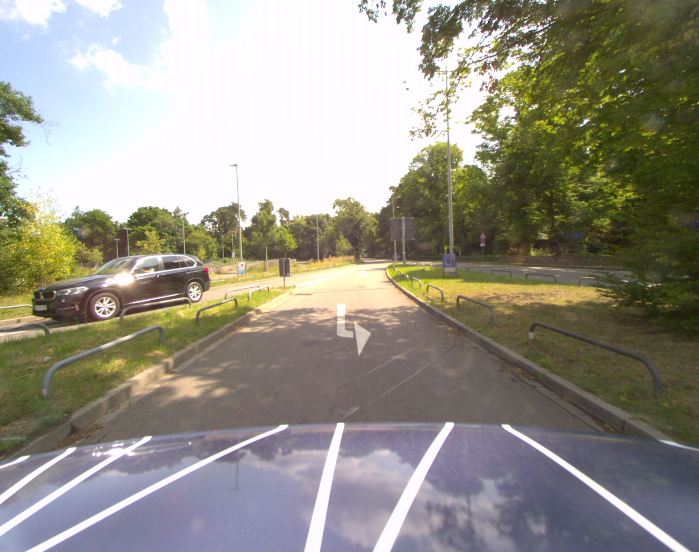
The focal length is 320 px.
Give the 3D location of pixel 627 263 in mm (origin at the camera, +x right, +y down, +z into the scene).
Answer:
(4356, -203, 5168)

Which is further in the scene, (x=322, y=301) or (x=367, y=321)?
(x=322, y=301)

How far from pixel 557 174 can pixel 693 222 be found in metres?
25.9

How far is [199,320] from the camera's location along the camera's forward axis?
7284 millimetres

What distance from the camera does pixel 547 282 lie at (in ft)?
43.4

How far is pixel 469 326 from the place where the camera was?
646 centimetres

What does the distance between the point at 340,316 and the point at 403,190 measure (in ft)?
202

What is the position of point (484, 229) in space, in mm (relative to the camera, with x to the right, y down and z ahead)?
(19109, -6610, 45998)

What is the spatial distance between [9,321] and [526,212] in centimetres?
4203

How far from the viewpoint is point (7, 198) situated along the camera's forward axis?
614 inches

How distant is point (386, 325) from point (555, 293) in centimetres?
593

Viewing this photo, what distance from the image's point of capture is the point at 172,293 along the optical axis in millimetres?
10053

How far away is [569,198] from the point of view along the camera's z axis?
1076 inches

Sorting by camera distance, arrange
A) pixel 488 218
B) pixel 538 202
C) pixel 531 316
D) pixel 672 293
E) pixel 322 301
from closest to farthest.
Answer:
pixel 672 293 < pixel 531 316 < pixel 322 301 < pixel 538 202 < pixel 488 218

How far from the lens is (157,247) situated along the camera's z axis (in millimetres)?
48994

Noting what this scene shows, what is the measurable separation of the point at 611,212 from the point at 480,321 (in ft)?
93.7

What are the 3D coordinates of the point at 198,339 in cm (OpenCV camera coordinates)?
(-269, 112, 570)

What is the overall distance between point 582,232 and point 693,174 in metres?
27.5

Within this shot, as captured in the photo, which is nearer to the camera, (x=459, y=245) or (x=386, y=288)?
(x=386, y=288)

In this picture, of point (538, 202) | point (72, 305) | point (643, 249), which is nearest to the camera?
point (643, 249)

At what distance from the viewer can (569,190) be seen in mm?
28306

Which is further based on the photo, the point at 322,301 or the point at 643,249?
the point at 322,301

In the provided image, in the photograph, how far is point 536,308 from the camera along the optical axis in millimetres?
7683
